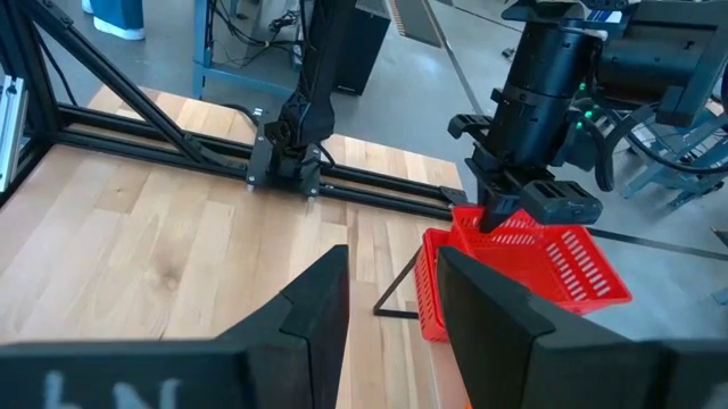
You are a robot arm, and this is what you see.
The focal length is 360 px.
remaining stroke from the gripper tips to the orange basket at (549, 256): 0.29 m
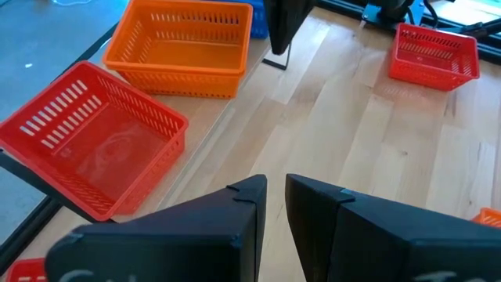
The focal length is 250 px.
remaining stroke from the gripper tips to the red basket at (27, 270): 0.14 m
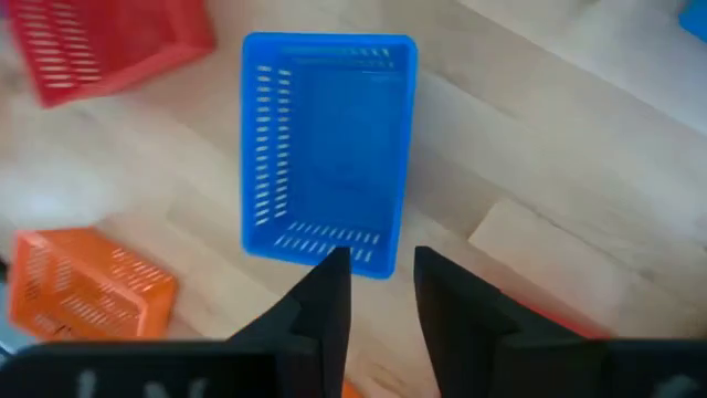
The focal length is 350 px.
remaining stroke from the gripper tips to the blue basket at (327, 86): 0.20 m
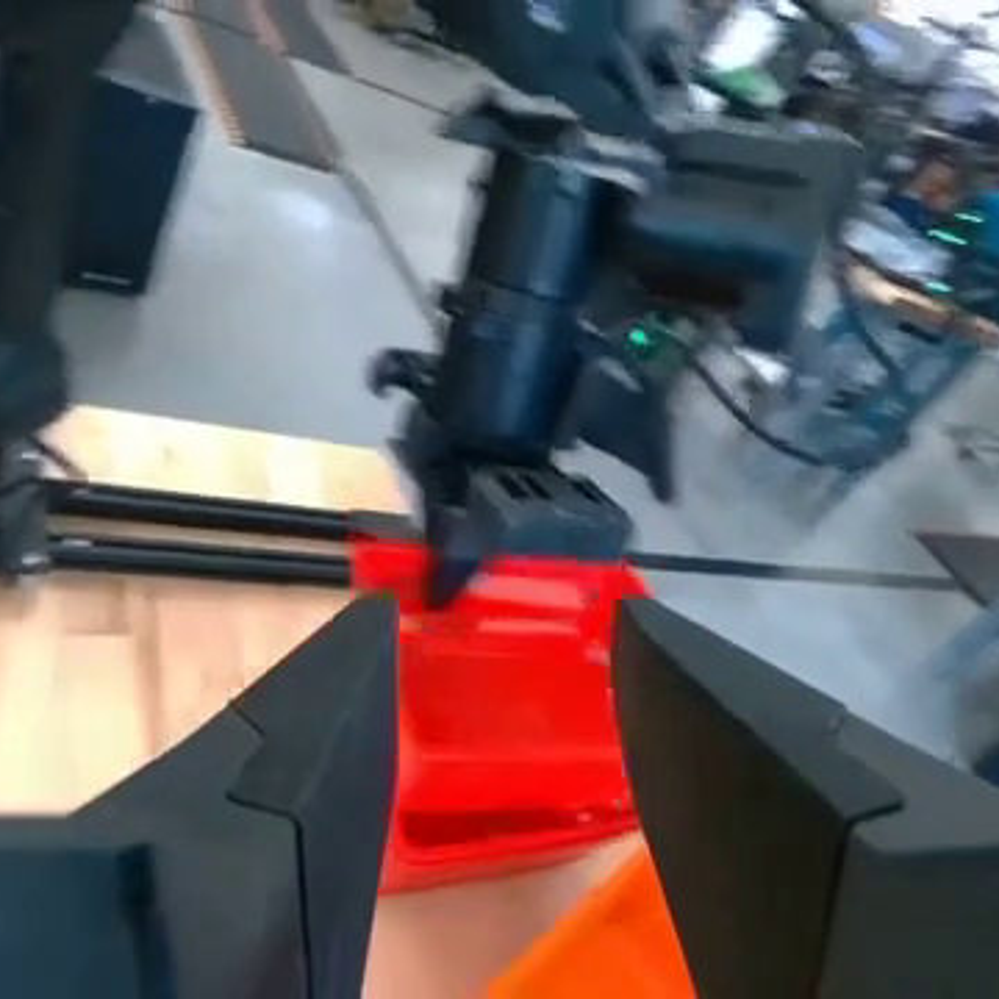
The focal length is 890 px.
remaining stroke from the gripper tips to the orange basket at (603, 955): 0.21 m
